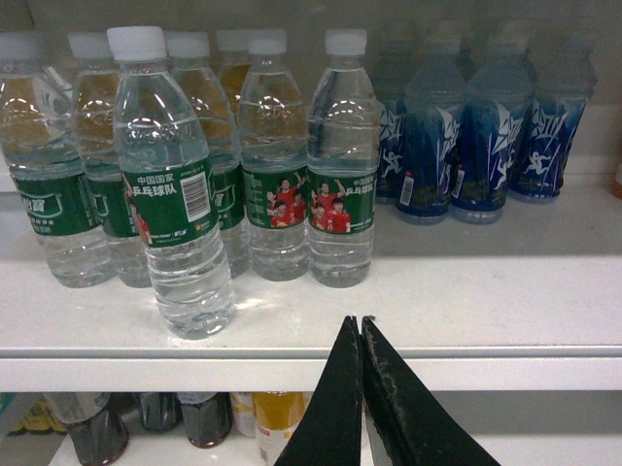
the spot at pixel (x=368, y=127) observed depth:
12.3 inches.
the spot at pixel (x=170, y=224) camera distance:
10.4 inches.
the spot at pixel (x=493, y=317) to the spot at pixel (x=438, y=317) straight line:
1.9 inches.
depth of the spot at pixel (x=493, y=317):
13.7 inches.
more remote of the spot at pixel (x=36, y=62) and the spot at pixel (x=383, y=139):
The spot at pixel (x=383, y=139).
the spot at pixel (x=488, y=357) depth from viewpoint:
12.4 inches.
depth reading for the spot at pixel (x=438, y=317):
13.7 inches.
